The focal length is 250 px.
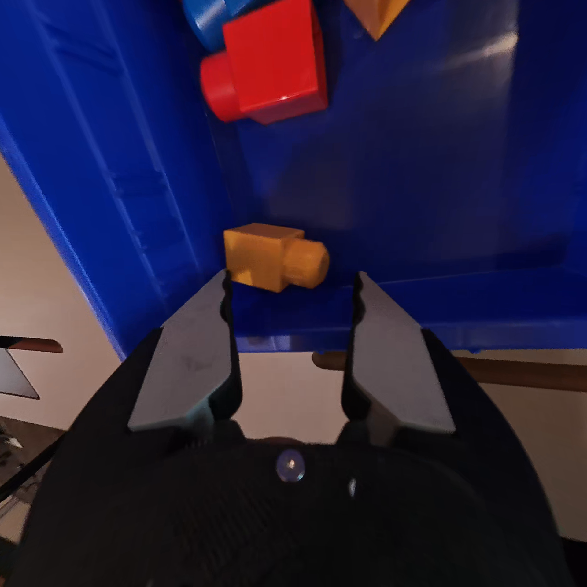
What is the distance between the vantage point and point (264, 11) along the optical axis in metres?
0.098

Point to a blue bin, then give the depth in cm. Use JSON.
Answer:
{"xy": [413, 159], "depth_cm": 13.1}

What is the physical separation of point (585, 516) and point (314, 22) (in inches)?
14.96

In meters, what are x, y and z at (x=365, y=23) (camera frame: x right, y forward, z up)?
(0.032, 0.110, 0.121)

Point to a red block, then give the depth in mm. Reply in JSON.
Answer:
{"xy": [273, 63], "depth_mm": 104}

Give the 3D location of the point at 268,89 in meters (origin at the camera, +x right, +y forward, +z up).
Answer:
(-0.011, 0.108, 0.090)

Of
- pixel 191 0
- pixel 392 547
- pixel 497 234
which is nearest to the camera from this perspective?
pixel 392 547

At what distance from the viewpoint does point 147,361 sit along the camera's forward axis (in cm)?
7.6

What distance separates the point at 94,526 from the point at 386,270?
0.159m

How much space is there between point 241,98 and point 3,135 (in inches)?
3.33

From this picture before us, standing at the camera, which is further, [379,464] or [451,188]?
[451,188]

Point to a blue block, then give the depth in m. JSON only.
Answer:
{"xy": [206, 19], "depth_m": 0.107}

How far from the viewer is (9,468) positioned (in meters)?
2.903

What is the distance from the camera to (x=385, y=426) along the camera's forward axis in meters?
0.064

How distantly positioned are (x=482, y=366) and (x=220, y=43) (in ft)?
0.798

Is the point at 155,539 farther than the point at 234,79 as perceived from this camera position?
No

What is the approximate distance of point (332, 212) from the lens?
0.153 meters

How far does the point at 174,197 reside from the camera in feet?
0.409

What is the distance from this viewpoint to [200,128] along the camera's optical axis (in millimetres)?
142

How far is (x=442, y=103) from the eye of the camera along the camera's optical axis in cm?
11.9

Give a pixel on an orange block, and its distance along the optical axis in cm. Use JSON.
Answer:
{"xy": [270, 257], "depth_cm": 13.7}
